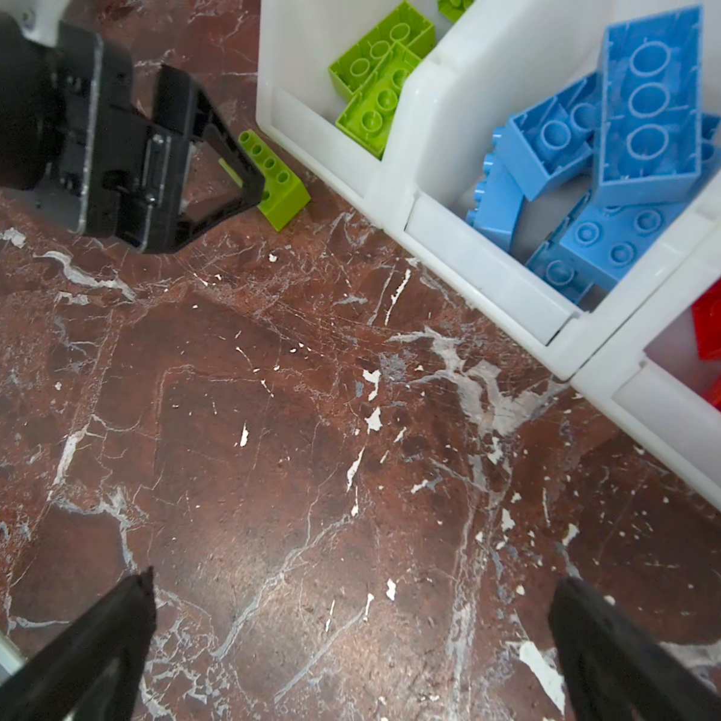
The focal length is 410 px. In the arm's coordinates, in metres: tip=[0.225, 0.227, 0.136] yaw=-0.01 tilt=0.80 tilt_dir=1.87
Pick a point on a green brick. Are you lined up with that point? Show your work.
Green brick: at (368, 118)
Spot straight below the gripper: (416, 536)
Offset right in the image ≈ -0.012 m
Offset up in the image ≈ 0.223 m
Image right, in the arm's axes = (cos(yaw), sin(yaw)) = (cos(-0.01), sin(-0.01)) = (1.000, -0.010)
Image up, in the arm's axes = (-sin(yaw), cos(yaw)) = (0.010, 1.000)
Move = offset right × image right + offset up × image up = -0.012 × (1.000, -0.010) + 0.223 × (0.010, 1.000) = (-0.010, 0.223) m
Target = tip + move = (0.225, 0.227) + (-0.010, 0.223) = (0.215, 0.450) m
Length of the move = √((-0.010)² + 0.223²) = 0.223 m
Lined up (within 0.02 m)? 0.223 ≥ 0.02, so no
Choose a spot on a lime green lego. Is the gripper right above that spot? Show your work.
Lime green lego: at (407, 31)
Spot straight below the gripper: (416, 536)
Offset right in the image ≈ 0.014 m (measured parallel to the ground, though from here the point appears left of the landing spot)
Offset up in the image ≈ 0.287 m
Image right, in the arm's axes = (cos(yaw), sin(yaw)) = (cos(-0.01), sin(-0.01)) = (1.000, -0.010)
Image up, in the arm's axes = (-sin(yaw), cos(yaw)) = (0.010, 1.000)
Move = offset right × image right + offset up × image up = 0.014 × (1.000, -0.010) + 0.287 × (0.010, 1.000) = (0.017, 0.287) m
Target = tip + move = (0.225, 0.227) + (0.017, 0.287) = (0.242, 0.514) m
Length of the move = √(0.017² + 0.287²) = 0.288 m
Lined up (within 0.02 m)? 0.288 ≥ 0.02, so no
